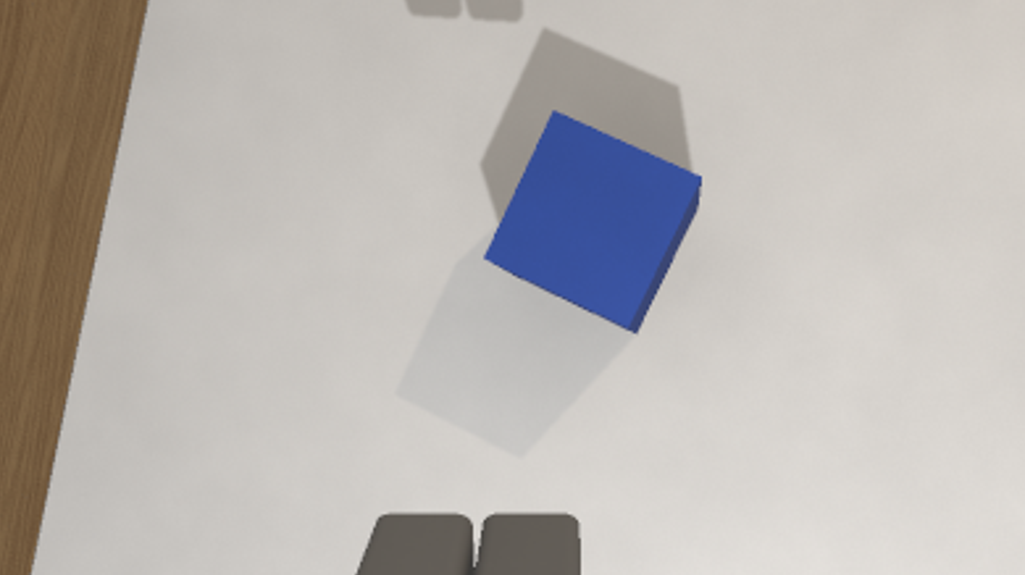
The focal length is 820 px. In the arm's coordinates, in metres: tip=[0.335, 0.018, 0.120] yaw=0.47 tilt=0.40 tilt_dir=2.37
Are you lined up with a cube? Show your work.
Cube: pixel (595, 221)
Spot straight below the gripper: (597, 445)
Offset right in the image: about 0.003 m
Offset up in the image: about 0.058 m
Image right, in the arm's axes = (cos(yaw), sin(yaw)) = (cos(0.47), sin(0.47)) = (0.892, 0.453)
Image up, in the arm's axes = (-sin(yaw), cos(yaw)) = (-0.453, 0.892)
Move = offset right * image right + offset up * image up = 0.003 * (0.892, 0.453) + 0.058 * (-0.453, 0.892) = (-0.024, 0.053) m
Goal = tip + move = (0.335, 0.018) + (-0.024, 0.053) = (0.311, 0.071) m
Length of the move = sqrt((-0.024)^2 + 0.053^2) = 0.058 m
Lined up (within 0.02 m)? 0.058 >= 0.02, so no
